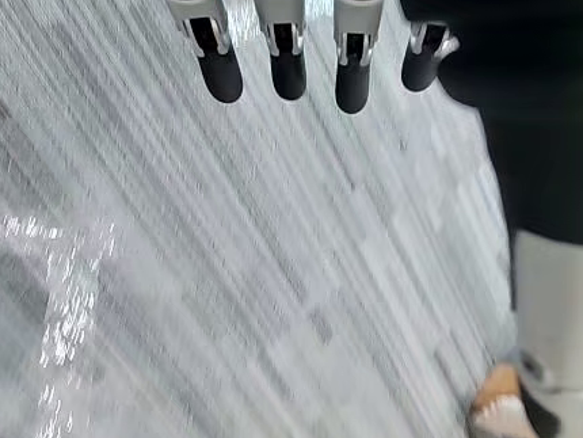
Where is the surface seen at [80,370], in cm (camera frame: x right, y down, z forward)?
(-31.2, 22.6, 62.3)

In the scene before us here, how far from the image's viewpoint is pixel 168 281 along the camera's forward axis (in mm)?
701

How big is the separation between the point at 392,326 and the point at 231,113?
0.625 meters

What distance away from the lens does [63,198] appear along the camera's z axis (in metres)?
0.612

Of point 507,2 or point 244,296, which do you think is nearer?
point 507,2

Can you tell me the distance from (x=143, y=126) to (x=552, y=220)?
66.9 cm

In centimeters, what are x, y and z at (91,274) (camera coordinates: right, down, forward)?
(-29.9, 8.4, 63.2)

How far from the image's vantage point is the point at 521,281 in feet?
0.346

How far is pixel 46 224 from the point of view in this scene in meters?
0.600

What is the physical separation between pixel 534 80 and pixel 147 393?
74.3 cm

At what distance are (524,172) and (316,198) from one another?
774 millimetres

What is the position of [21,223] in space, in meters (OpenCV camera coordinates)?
(-0.369, 0.006, 0.583)

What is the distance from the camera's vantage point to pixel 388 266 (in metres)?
0.970

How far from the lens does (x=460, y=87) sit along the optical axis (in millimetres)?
81

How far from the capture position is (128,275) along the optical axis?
664 millimetres

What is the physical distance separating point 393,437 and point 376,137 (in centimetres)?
75.0

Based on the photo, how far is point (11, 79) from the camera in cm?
58.1

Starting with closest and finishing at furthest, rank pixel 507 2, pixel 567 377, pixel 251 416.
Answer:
pixel 507 2, pixel 567 377, pixel 251 416

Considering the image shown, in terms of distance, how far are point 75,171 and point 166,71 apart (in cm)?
21.3

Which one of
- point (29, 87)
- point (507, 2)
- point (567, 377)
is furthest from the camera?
point (29, 87)

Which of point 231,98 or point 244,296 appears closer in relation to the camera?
point 231,98

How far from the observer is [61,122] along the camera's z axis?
0.612 m

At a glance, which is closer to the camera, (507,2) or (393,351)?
(507,2)
